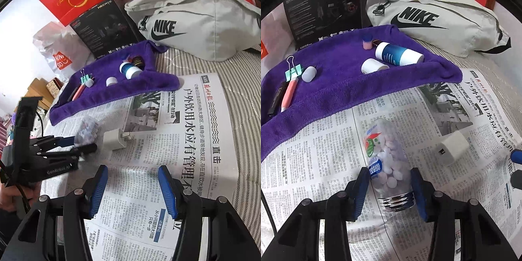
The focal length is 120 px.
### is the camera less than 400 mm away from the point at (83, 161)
Yes

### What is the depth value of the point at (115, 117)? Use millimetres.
245 mm

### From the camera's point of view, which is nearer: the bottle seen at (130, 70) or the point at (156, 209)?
The point at (156, 209)

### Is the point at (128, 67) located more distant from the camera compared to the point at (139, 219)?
Yes

